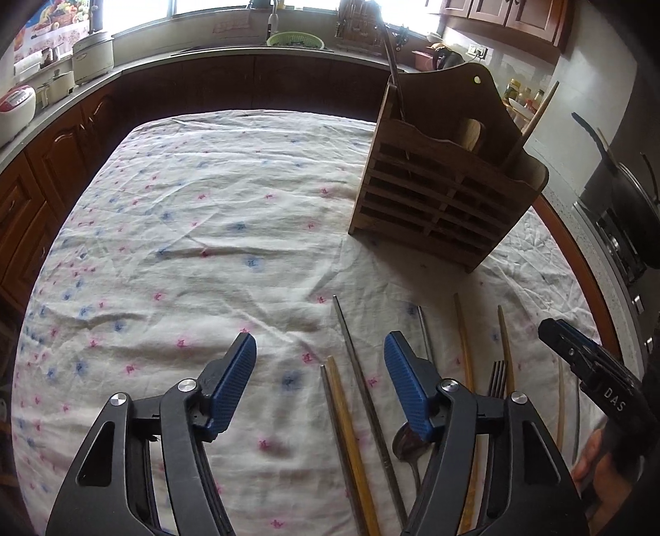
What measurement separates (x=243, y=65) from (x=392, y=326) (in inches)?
49.43

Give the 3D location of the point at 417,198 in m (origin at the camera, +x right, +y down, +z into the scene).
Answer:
(0.082, -0.059, 0.193)

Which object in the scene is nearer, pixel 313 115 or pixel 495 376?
pixel 495 376

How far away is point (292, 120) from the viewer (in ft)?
1.186

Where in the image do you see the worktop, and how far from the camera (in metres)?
(197, 213), 0.223 metres

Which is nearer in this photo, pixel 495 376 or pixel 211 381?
pixel 211 381

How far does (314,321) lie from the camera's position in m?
0.180

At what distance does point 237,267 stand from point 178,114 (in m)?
1.310

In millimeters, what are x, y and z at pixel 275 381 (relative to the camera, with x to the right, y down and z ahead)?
(-27, 71, 150)

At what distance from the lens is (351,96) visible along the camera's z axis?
1.045m

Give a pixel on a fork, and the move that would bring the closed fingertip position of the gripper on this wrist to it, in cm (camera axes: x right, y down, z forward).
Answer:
(496, 379), offset (15.1, 5.7, 3.0)

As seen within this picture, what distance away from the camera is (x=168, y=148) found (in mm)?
289

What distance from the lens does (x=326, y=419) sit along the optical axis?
14.1 cm

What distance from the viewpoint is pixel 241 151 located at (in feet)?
0.967

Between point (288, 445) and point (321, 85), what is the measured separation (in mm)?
1320

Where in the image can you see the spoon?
(406,447)

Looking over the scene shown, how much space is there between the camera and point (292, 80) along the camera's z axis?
0.957 m

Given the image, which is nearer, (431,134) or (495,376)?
(495,376)

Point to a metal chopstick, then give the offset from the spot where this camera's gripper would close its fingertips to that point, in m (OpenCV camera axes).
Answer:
[363, 384], offset (0.031, 0.042, 0.028)

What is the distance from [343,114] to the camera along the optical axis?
113.5 centimetres

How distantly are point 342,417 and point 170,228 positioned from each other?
0.701 feet

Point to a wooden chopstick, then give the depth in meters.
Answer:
[350,433], 0.137 meters
